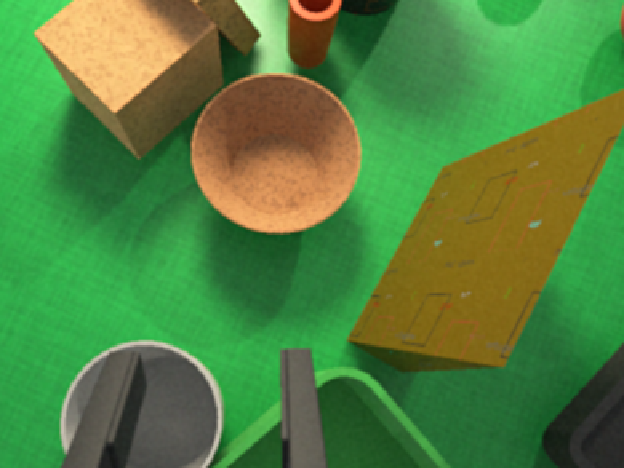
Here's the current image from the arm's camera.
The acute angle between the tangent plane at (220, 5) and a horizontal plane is 90°.
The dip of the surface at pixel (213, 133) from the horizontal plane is 61°.
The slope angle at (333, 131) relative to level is 60°.
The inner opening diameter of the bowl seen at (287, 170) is 96 mm.
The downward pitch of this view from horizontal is 74°.
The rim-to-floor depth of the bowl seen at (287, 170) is 36 mm.
